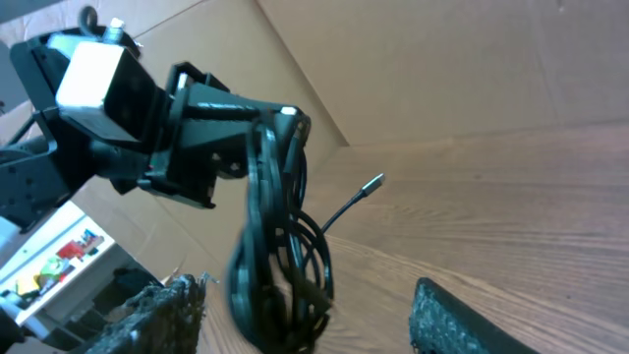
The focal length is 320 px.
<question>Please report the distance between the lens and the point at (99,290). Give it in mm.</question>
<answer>3100 mm</answer>
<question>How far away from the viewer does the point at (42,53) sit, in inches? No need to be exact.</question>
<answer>9 in</answer>
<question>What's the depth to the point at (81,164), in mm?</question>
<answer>268 mm</answer>
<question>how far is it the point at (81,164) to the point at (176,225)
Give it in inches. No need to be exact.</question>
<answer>28 in</answer>
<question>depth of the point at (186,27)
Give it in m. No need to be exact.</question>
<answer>0.94 m</answer>
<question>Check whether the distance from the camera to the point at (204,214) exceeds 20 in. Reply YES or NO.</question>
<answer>YES</answer>
